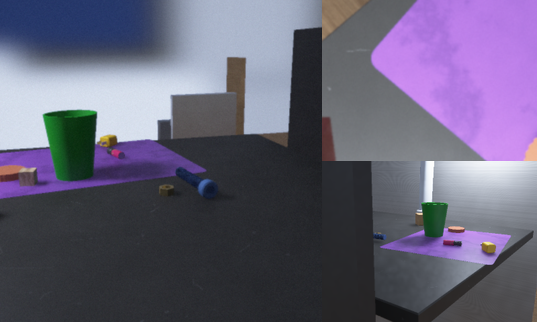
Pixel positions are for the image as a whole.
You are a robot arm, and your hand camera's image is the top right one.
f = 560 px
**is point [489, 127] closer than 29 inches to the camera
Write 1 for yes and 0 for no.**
1

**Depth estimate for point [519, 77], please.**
47.6 centimeters

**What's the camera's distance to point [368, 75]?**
49.1 centimeters

